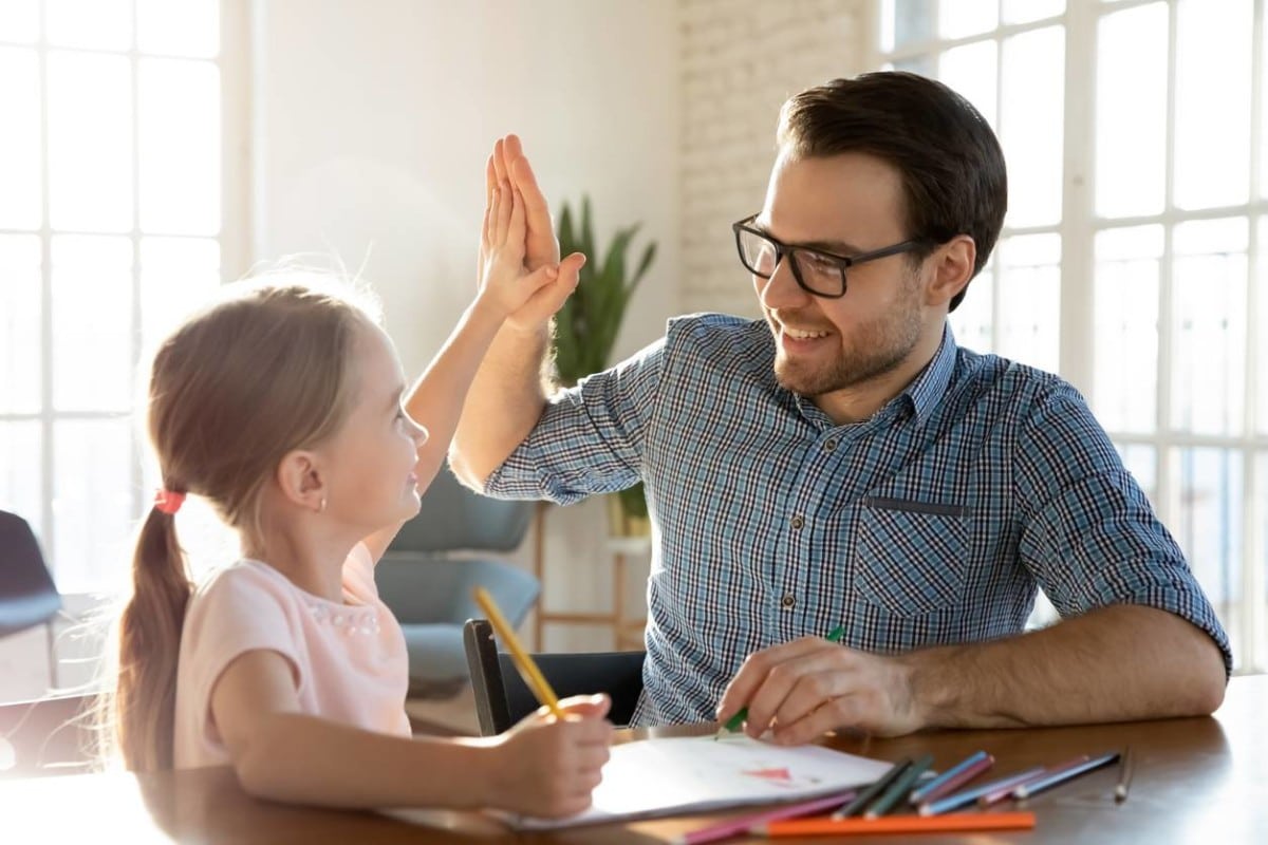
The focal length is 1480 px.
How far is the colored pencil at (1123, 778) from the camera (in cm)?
127.0
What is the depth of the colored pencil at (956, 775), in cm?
124.8
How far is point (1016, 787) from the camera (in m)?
1.207
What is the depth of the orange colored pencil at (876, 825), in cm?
111.2
